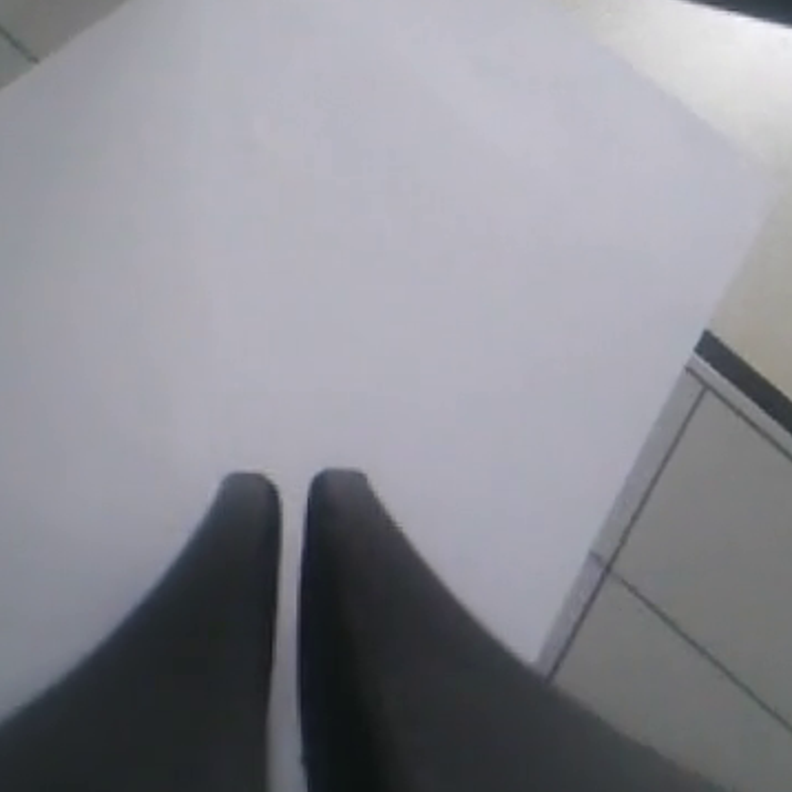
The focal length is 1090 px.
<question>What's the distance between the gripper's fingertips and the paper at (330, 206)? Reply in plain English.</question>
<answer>The gap from the gripper tips to the paper at (330, 206) is around 2.8 inches.</answer>
